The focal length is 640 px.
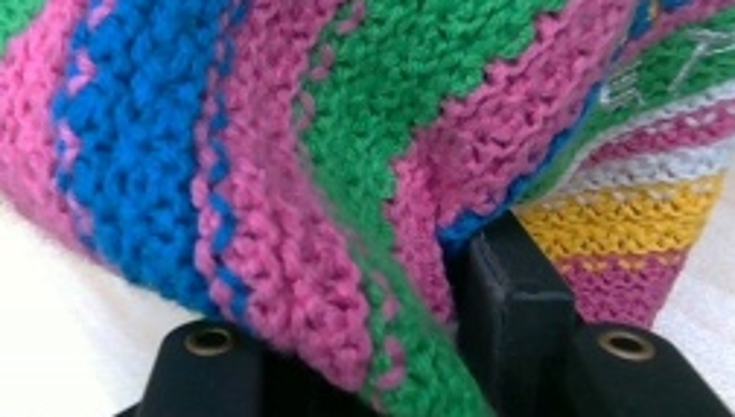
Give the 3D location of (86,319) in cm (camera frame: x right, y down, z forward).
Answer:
(-8.2, 3.2, 18.0)

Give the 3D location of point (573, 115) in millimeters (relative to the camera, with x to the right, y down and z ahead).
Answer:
(25, -12, 81)

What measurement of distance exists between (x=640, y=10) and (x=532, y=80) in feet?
0.060

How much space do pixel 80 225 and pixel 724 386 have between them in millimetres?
156

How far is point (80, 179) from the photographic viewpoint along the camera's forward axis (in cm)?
6.7

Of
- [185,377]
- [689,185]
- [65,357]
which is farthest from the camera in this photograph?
[65,357]

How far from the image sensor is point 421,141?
0.082 m

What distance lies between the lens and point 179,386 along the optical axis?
6.4cm

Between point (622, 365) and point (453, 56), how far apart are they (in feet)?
0.128

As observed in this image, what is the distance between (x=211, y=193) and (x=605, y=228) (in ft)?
0.223

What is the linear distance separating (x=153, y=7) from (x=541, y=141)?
0.160ft

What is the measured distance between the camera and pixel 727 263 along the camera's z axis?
0.169 meters

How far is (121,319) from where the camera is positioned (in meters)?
0.179

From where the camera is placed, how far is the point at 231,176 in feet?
0.226

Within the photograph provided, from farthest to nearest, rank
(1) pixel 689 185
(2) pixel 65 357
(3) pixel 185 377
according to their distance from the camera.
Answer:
(2) pixel 65 357 → (1) pixel 689 185 → (3) pixel 185 377

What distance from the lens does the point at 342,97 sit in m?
0.078

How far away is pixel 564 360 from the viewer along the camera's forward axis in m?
0.074

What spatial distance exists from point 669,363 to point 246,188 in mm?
48

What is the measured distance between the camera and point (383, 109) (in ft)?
0.258

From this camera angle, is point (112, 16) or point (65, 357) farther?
point (65, 357)

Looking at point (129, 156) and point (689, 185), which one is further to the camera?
point (689, 185)

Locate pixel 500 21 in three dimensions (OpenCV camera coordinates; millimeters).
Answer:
(15, -22, 75)

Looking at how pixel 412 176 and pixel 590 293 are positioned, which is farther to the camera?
pixel 590 293
